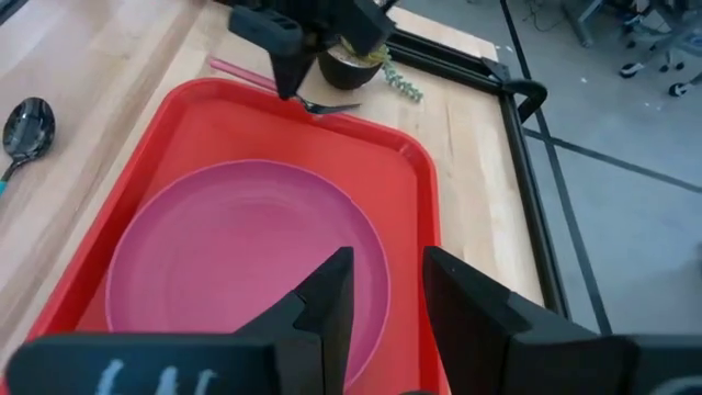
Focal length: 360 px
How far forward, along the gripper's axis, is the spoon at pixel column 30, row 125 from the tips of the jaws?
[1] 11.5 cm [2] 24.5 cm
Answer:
2
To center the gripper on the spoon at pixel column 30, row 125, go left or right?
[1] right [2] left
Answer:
2
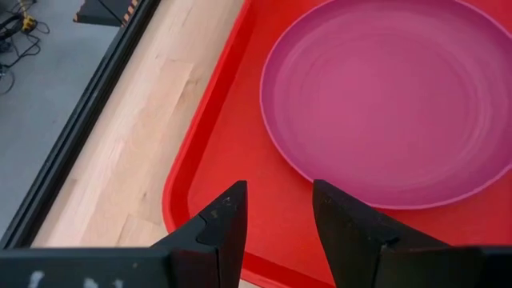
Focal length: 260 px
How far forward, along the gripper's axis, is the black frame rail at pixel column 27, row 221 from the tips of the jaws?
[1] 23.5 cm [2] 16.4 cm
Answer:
2
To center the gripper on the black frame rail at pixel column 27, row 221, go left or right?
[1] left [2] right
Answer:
1
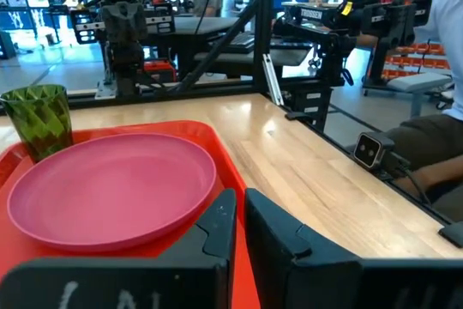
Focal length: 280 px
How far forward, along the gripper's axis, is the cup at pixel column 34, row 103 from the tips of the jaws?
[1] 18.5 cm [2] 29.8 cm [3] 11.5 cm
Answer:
2
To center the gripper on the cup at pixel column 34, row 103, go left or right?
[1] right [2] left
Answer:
2
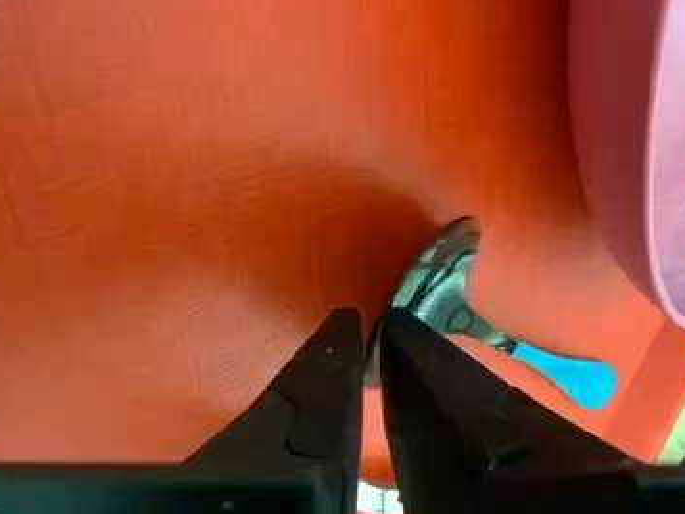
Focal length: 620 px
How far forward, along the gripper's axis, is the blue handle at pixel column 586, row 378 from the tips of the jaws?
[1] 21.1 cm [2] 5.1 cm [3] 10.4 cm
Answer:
3
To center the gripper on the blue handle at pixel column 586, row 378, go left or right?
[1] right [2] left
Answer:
1
